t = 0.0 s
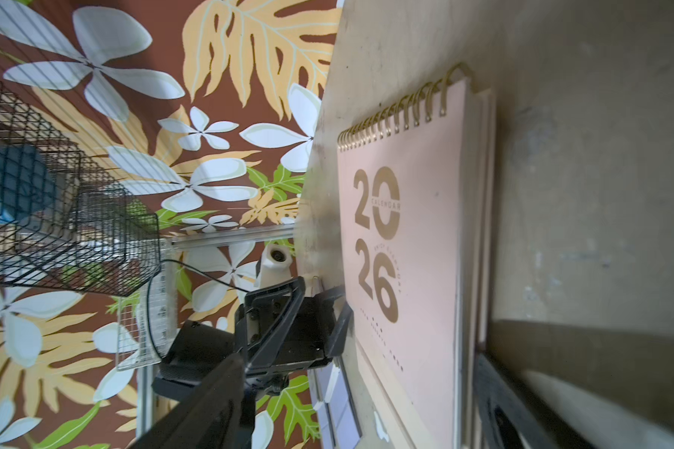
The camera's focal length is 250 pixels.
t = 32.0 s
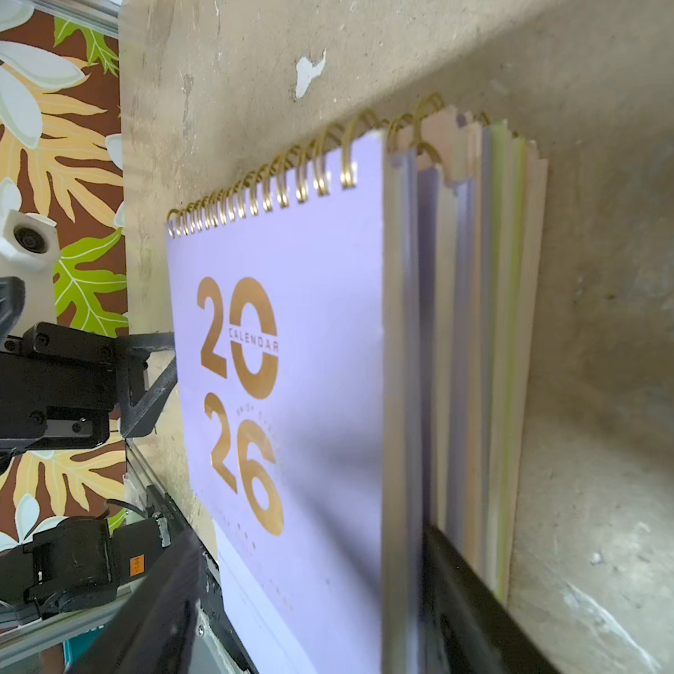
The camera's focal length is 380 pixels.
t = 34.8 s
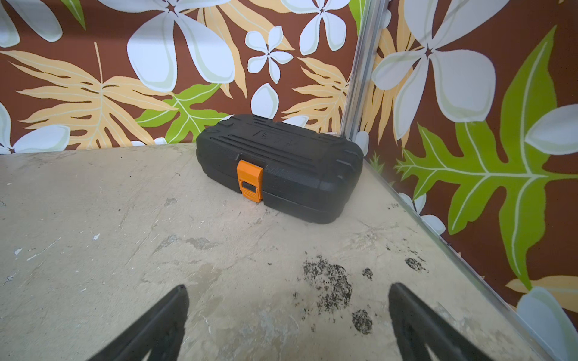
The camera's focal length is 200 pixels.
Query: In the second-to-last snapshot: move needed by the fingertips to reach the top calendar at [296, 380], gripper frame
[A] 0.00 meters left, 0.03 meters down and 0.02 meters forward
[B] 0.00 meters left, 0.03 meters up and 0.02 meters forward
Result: [B] 0.00 meters left, 0.03 meters up and 0.02 meters forward
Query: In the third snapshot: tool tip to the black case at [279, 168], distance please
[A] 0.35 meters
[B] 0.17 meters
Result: [B] 0.17 meters
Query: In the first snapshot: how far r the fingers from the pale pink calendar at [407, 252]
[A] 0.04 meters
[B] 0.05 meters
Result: [B] 0.05 meters
